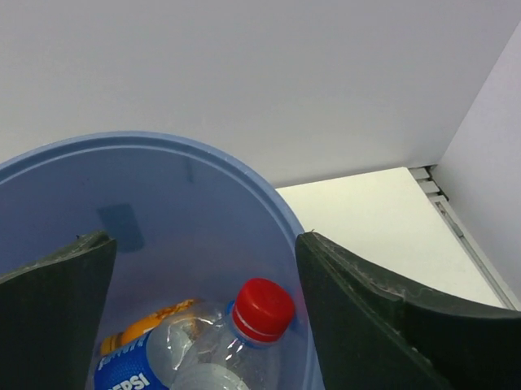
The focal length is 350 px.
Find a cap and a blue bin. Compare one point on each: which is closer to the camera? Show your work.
Cap: pixel (263, 312), depth ≈ 18.5 cm
Blue bin: pixel (203, 225), depth ≈ 28.4 cm
Depths: 18.5 < 28.4
Closer: cap
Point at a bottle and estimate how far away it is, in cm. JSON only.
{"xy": [248, 335], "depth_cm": 19.2}
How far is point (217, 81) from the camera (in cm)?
40.4
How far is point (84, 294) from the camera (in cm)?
11.6
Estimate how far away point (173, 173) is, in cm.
25.6
